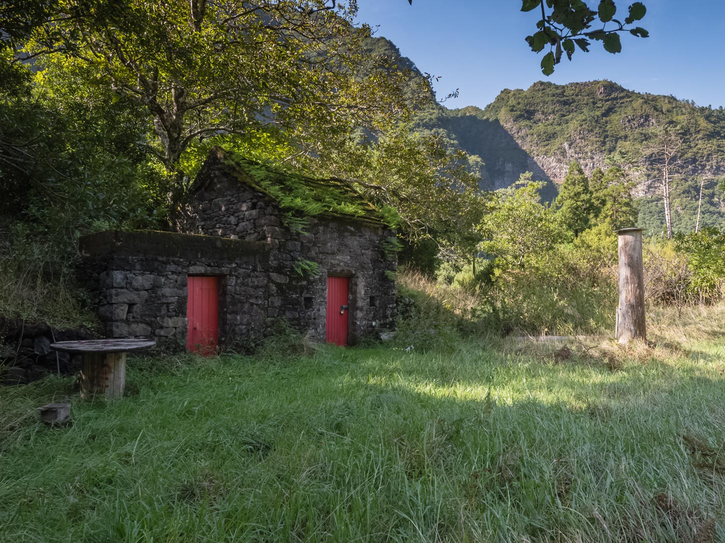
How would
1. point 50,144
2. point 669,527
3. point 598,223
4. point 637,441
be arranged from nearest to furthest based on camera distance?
point 669,527 → point 637,441 → point 50,144 → point 598,223

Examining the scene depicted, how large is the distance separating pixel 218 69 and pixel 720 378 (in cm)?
990

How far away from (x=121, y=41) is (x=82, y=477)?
6.74m

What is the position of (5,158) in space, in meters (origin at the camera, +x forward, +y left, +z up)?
(4.69, 3.71, 1.18)

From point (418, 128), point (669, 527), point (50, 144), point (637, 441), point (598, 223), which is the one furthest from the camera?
point (418, 128)

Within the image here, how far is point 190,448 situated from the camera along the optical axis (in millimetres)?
3530

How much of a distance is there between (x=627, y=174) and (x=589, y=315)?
94.5 feet

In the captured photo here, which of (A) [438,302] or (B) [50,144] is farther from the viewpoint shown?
(A) [438,302]

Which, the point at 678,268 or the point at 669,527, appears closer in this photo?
the point at 669,527

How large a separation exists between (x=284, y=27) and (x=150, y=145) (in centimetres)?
457

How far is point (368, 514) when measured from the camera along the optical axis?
2.34m

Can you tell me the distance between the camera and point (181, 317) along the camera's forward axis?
24.0 ft

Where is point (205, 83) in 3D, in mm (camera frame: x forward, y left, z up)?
(9798, 3403, 4060)

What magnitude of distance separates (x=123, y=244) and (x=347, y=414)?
4.44 meters

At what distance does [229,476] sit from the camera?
2926 mm

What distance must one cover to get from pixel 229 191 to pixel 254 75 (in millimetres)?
2451

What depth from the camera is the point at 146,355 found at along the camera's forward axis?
6.69 m

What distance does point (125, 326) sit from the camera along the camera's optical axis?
6586 millimetres

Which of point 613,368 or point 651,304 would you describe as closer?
point 613,368

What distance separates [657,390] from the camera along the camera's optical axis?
528 centimetres

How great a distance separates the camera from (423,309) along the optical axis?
1283cm

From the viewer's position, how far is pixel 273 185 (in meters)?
9.30

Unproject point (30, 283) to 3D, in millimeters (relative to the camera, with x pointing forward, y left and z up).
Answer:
(6155, 4528, -162)
